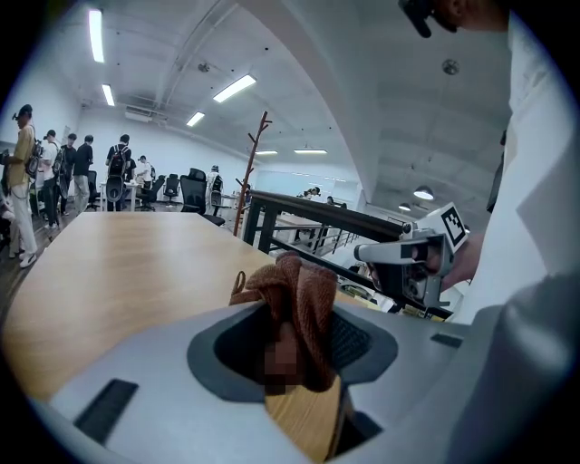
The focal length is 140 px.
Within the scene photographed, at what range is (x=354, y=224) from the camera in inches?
19.00

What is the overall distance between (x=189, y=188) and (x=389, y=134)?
13.866 ft

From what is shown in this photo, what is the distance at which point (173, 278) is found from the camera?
276mm

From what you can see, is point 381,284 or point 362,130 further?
point 362,130

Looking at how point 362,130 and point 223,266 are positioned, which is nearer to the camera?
point 223,266

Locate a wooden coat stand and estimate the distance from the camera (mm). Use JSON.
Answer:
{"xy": [249, 169], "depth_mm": 1070}

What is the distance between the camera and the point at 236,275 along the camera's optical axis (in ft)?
1.272

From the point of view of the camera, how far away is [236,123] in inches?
143.68

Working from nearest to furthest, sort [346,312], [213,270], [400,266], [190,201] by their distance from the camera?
[346,312]
[400,266]
[213,270]
[190,201]

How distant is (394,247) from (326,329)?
0.463 feet

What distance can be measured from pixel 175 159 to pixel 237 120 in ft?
8.378

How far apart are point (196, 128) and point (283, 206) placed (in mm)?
5938

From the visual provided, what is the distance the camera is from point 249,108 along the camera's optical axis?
289.5 cm

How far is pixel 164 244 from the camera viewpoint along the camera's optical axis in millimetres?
403

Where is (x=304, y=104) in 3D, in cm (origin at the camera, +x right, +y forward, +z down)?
(33.1, 251.1, -294.7)

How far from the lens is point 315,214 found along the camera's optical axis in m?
0.577

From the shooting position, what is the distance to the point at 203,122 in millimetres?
3559

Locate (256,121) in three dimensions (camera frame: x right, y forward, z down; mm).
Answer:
(-1039, 3488, -3351)
